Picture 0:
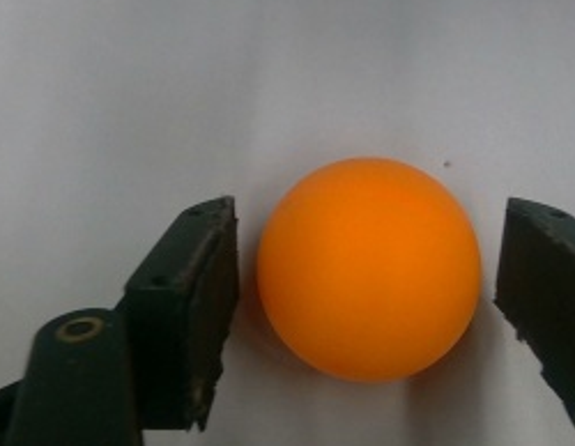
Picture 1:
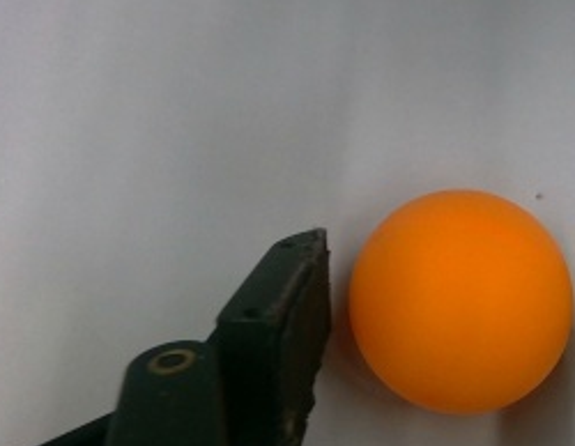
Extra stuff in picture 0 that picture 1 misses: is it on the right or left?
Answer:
right
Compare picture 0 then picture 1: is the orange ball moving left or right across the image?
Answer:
right
